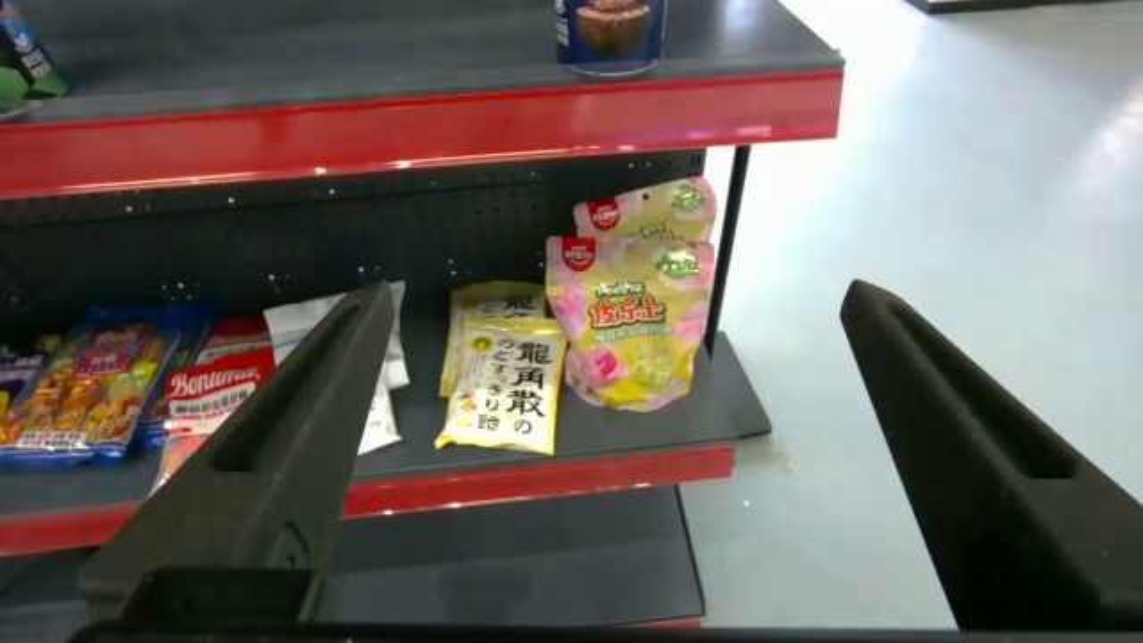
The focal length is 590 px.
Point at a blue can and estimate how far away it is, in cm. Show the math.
Position in the image: (609, 29)
Opposite edges: (558, 37), (663, 37)
Apparent size = 663 - 558 = 105 px
Real size ≈ 6.1 cm
Distance from the camera = focal length * real size / apparent size = 590 * 6.1 / 105 = 34.3 cm
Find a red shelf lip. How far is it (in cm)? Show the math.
Position in the image: (77, 158)
Opposite edges: (418, 99), (423, 167)
Apparent size = sqrt((423 - 418)^2 + (167 - 99)^2) = 68 px
Real size ≈ 3.8 cm
Distance from the camera = focal length * real size / apparent size = 590 * 3.8 / 68 = 33.0 cm
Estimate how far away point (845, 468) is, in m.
1.186
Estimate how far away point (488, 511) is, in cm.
102.8
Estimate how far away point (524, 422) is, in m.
0.659
